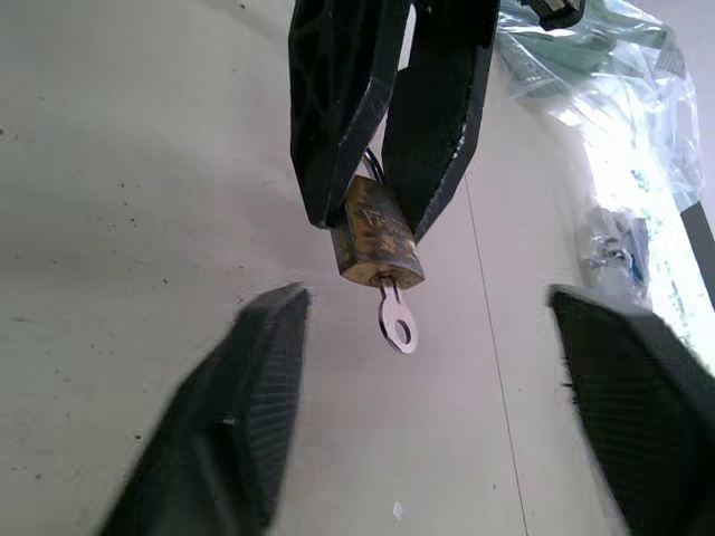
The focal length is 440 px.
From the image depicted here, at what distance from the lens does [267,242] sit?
16.4 centimetres

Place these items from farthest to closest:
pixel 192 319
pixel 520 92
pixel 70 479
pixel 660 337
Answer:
pixel 520 92, pixel 192 319, pixel 70 479, pixel 660 337

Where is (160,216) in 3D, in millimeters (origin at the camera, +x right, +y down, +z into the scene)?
(-61, -16, 140)

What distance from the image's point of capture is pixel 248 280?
15.4cm

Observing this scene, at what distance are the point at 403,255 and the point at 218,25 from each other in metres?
0.147

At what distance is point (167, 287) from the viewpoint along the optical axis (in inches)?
5.25

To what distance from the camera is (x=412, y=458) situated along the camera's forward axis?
187 millimetres

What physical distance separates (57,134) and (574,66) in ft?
1.551

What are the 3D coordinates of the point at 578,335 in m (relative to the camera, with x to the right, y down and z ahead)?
(0.045, 0.013, 0.087)

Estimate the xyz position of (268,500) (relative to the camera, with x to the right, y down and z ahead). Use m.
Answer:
(-0.013, 0.037, 0.069)

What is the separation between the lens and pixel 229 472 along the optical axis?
6.2 cm

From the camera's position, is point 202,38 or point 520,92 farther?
point 520,92

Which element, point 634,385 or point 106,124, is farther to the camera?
point 106,124

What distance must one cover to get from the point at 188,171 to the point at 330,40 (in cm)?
8.4

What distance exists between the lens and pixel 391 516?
0.547ft

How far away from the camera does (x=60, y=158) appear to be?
0.123 metres

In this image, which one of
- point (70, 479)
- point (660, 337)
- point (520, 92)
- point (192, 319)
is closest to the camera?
point (660, 337)

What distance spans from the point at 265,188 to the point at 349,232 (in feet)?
0.262

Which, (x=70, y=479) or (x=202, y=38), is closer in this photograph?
(x=70, y=479)

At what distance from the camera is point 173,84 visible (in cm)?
16.0

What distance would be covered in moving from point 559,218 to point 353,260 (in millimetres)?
377

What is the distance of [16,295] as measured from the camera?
104mm

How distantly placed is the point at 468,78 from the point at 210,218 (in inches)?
3.70
